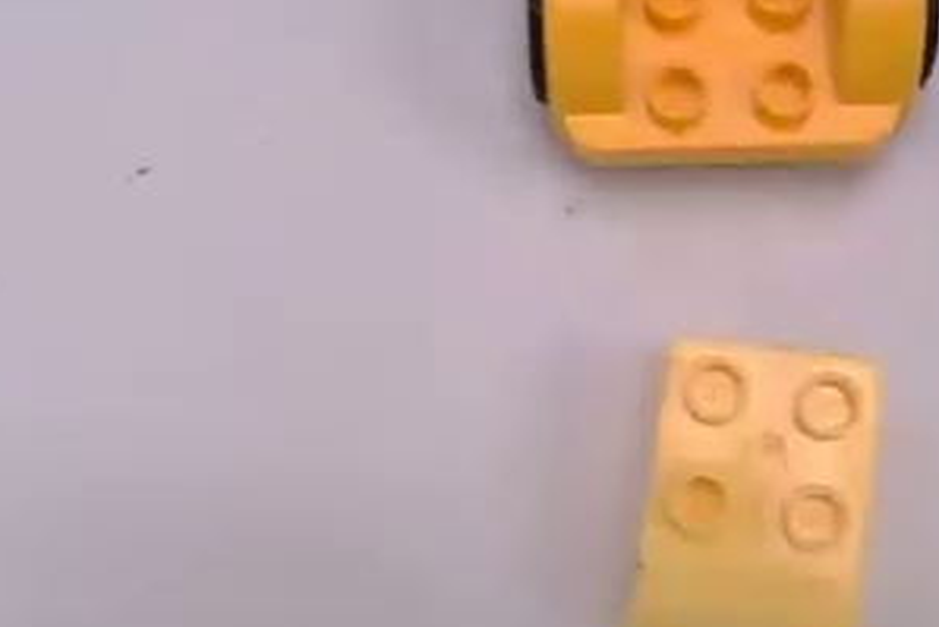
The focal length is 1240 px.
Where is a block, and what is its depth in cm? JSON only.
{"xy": [754, 530], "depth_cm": 17.4}
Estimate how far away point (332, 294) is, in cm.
20.8
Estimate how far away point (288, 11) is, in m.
0.22
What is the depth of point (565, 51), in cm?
18.2
